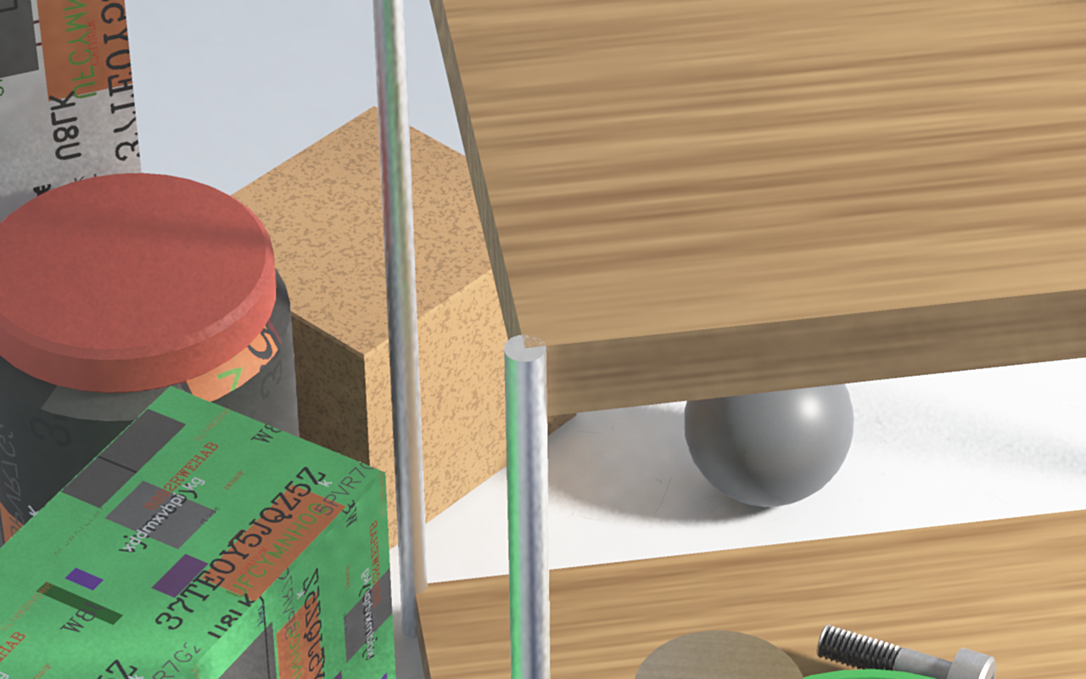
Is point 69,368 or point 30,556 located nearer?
point 30,556

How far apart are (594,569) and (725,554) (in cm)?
3.9

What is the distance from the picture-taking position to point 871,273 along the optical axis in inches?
28.71

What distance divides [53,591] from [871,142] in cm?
19.5

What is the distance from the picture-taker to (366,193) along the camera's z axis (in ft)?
3.677

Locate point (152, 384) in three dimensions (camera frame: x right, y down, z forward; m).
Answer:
(-0.103, 0.012, 0.978)

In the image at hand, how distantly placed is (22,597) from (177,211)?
9.97 inches

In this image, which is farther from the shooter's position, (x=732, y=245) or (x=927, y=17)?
(x=927, y=17)

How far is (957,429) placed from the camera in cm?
115.6

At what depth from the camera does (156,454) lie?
81.4 cm

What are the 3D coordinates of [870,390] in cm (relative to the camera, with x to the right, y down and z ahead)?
(10.3, 1.6, 117.1)

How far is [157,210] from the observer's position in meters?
1.017

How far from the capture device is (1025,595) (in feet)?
3.519

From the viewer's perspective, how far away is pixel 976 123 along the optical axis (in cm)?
76.7

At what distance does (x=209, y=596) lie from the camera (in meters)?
0.779

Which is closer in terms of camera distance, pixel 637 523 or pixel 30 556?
pixel 30 556

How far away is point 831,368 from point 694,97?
0.078 meters
